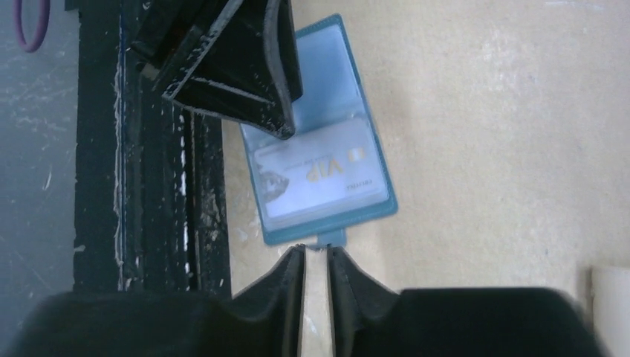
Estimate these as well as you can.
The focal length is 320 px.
camera-to-surface at (274, 174) distance (cm)	24.5
depth of the surface at (297, 198) (cm)	23.9
front-most of the surface at (507, 219), the surface at (248, 174)	surface at (507, 219)
estimated depth of the surface at (577, 44) (cm)	21.8
real distance the surface at (274, 174) to the surface at (507, 219) (cm)	16.6
3D dist the surface at (297, 198) to the surface at (452, 224) (cm)	11.1
the surface at (290, 234) depth (from camera) (cm)	24.3
lens-to-surface at (452, 224) distance (cm)	22.2
